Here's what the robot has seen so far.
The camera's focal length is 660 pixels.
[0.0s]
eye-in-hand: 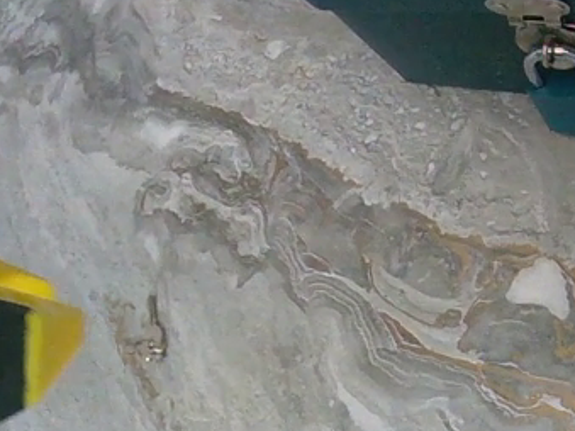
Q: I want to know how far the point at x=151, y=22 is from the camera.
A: Approximately 15.8 inches.
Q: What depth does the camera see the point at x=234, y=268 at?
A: Approximately 11.8 inches.
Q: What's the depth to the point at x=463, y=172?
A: Approximately 9.5 inches.
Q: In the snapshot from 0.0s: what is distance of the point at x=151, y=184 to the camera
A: Approximately 14.1 inches.
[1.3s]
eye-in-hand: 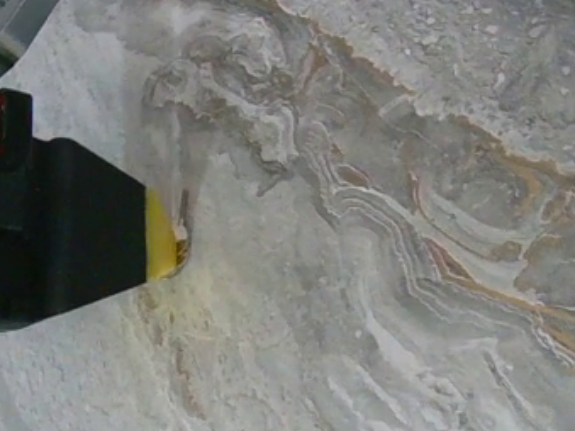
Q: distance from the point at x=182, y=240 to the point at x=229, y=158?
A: Approximately 1.6 inches.
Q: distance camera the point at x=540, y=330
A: Approximately 7.4 inches.
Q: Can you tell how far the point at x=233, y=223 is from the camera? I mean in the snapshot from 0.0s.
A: Approximately 12.2 inches.
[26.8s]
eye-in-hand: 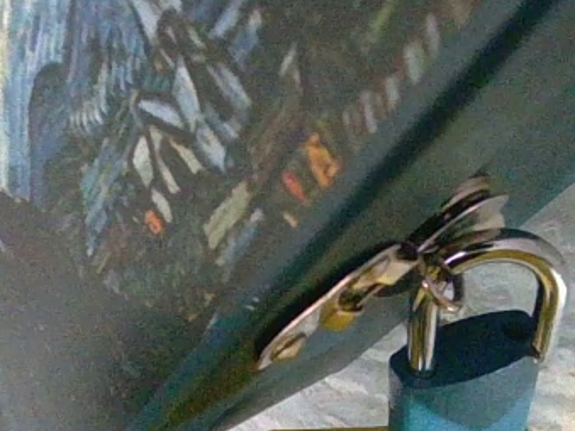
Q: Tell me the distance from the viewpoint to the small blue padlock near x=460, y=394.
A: Approximately 3.7 inches.
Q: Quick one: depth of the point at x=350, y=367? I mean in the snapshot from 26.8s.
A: Approximately 6.3 inches.
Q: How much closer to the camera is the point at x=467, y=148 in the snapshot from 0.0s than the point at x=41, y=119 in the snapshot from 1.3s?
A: 5.0 inches.
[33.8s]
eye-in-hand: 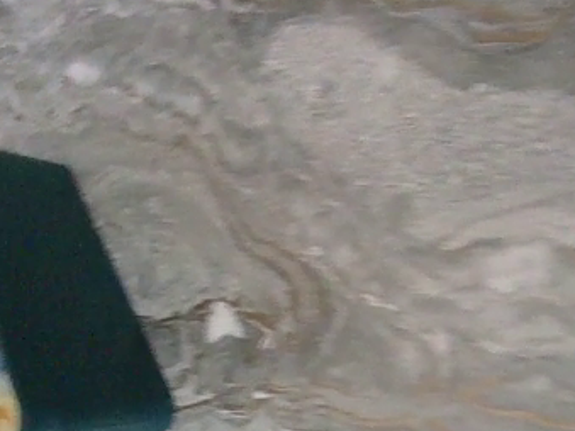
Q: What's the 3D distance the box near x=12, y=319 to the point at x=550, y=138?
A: Approximately 8.5 inches.
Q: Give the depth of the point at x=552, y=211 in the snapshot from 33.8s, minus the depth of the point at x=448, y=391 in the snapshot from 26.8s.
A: 4.5 inches.
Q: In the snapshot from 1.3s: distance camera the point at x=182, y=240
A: Approximately 11.2 inches.
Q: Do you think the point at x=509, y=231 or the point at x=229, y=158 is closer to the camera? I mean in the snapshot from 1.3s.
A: The point at x=509, y=231.
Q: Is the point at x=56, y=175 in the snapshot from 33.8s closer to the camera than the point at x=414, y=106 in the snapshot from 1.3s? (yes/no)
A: No.
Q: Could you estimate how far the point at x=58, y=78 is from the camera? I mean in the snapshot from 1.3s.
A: Approximately 14.7 inches.
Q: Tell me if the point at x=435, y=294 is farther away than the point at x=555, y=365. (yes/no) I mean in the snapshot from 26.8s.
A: No.
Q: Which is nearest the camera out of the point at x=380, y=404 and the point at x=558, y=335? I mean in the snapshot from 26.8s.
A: The point at x=558, y=335.
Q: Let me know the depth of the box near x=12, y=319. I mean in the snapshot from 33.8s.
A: Approximately 10.7 inches.
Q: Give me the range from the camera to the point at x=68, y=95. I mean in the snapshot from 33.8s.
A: Approximately 15.4 inches.
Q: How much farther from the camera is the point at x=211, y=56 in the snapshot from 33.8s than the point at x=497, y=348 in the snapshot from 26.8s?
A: 8.8 inches.
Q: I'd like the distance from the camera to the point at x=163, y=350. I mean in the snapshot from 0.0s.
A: Approximately 12.4 inches.
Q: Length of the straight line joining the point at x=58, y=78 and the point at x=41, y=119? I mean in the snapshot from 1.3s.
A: Approximately 0.9 inches.
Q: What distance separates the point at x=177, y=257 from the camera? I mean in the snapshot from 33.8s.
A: Approximately 12.4 inches.
